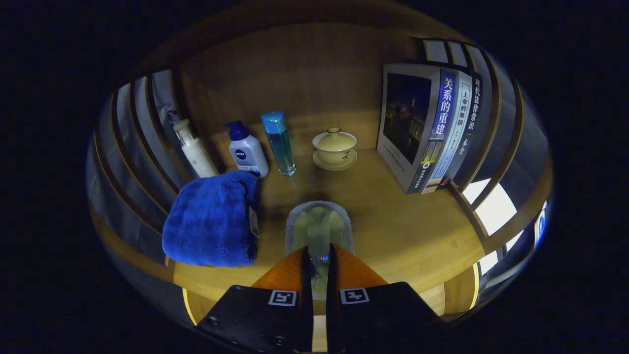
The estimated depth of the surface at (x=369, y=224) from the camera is 23.6 cm.
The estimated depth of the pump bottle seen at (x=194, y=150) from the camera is 25.8 cm.
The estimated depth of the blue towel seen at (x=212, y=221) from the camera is 18.6 cm.
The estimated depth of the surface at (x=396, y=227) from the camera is 22.3 cm.
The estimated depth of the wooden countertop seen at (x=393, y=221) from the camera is 23.3 cm.
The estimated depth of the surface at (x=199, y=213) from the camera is 20.0 cm.
